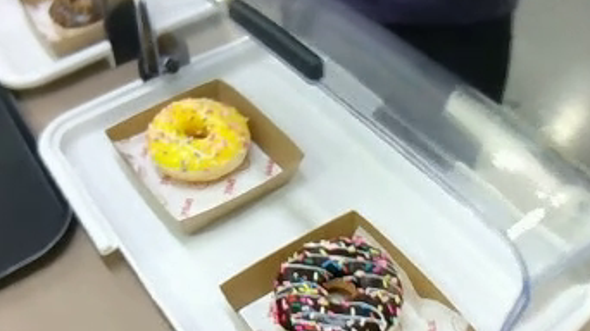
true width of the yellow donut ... 91 mm
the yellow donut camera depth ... 576 mm
